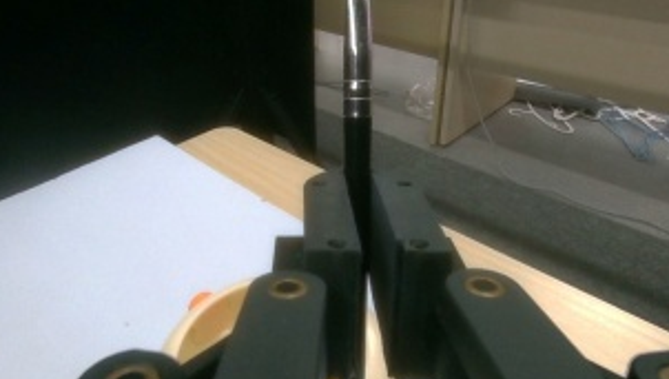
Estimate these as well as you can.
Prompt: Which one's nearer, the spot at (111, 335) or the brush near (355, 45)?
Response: the brush near (355, 45)

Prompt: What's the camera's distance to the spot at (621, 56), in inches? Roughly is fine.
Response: ~56 in

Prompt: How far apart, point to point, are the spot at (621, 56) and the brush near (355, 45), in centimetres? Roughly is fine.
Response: ~160 cm

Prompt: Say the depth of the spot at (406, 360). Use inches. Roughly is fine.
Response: ~3 in

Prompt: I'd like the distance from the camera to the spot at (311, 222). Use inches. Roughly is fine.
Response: ~3 in

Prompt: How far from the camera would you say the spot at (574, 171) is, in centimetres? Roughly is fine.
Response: ~180 cm

